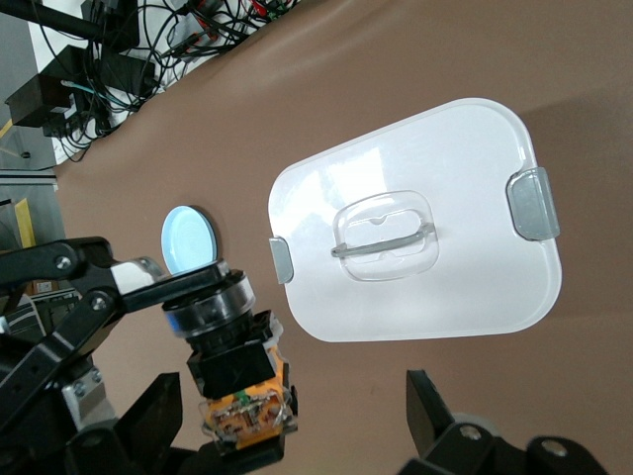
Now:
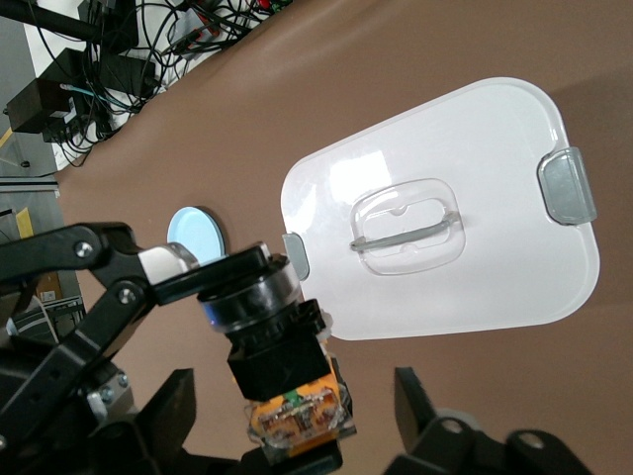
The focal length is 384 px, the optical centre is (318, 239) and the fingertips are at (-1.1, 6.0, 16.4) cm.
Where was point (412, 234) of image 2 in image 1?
[390, 243]
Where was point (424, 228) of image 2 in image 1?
[401, 237]
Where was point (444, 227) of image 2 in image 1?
[419, 237]
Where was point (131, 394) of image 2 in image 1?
[103, 388]
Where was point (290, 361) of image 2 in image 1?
[239, 365]
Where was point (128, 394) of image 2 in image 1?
[100, 388]
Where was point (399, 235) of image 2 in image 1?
[377, 243]
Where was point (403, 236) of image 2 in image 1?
[381, 244]
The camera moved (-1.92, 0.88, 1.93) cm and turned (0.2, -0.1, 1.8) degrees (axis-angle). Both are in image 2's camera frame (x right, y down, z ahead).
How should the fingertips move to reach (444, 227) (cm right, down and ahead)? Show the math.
In image 1: (419, 237)
Lens distortion: small
With the camera's turn undone = (419, 237) rotated by (-0.2, 0.1, -1.8) degrees = (420, 235)
Shift in x = 420 - 444 = -24 px
Pixels from centre = 420 - 318 = 102 px
Depth = (focal length · move right - pixels from centre · move ahead) / shift = (384 · (-1.92) - 102 · 1.93) / (-24) = (-737.28 - 196.86) / (-24) = -934.14 / (-24) = 38.9 cm
Right of the camera = (x - centre x) · depth / focal length = (444 - 318) · 38.9 / 384 = 12.8 cm
Down from the camera = (y - centre y) · depth / focal length = (227 - 239) · 38.9 / 384 = -1.2 cm
From the fingertips = (right, down, depth) - fingertips = (12.8, -1.2, 38.9) - (-1.1, 6.0, 16.4) = (13.9, -7.2, 22.5) cm
Is that point where the fingertips would close? no
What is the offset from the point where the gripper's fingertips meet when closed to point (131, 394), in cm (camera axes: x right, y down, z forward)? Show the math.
In image 1: (103, 388)
Lens distortion: small
With the camera's turn undone = (103, 388) rotated by (-0.2, 0.1, -1.8) degrees = (108, 396)
Shift in x = 108 - 131 = -23 px
Pixels from centre = 108 - 318 = -210 px
Depth = (focal length · move right - pixels from centre · move ahead) / shift = (384 · (-1.92) - (-210) · 1.93) / (-23) = (-737.28 - (-405.3)) / (-23) = -331.98 / (-23) = 14.4 cm
Right of the camera = (x - centre x) · depth / focal length = (131 - 318) · 14.4 / 384 = -7.0 cm
Down from the camera = (y - centre y) · depth / focal length = (394 - 239) · 14.4 / 384 = 5.8 cm
From the fingertips = (right, down, depth) - fingertips = (-7.0, 5.8, 14.4) - (-1.1, 6.0, 16.4) = (-5.9, -0.2, -2.0) cm
Is that point where the fingertips would close? no
